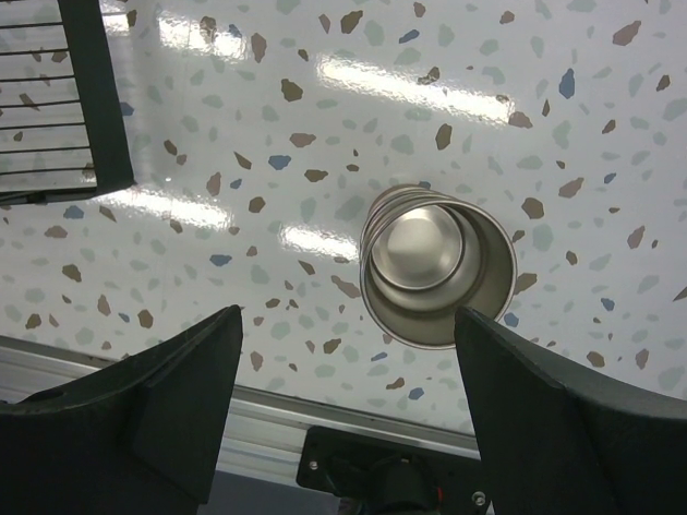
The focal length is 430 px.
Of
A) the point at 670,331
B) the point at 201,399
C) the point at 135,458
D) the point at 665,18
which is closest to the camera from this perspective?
the point at 135,458

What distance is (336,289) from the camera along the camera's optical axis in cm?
38.9

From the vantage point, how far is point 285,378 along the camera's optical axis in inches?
16.40

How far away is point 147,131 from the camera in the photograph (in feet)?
1.18

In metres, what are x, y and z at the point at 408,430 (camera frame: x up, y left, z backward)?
(-0.172, -0.065, -0.424)

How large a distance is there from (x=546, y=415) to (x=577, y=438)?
0.034 ft

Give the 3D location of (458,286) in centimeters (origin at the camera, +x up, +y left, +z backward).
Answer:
(-1.9, -7.5, -27.7)

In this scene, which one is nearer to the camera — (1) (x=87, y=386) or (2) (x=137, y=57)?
(1) (x=87, y=386)

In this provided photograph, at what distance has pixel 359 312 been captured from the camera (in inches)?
15.53

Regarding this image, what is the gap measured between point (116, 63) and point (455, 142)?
0.28 m

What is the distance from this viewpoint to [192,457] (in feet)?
0.34

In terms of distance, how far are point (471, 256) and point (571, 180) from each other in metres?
0.15

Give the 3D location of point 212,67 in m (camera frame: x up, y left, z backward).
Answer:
(0.151, 0.104, -0.343)

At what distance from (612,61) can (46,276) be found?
519 mm

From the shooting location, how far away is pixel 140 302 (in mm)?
402

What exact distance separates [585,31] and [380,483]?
16.37 inches

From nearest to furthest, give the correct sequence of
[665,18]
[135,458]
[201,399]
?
[135,458], [201,399], [665,18]

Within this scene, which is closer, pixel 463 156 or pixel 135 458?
pixel 135 458

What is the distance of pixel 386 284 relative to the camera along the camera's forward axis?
29.8 centimetres

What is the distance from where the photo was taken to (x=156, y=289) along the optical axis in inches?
15.66

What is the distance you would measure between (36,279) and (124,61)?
8.54 inches

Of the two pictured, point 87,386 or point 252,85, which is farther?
point 252,85

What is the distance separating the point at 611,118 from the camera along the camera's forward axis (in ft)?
1.11
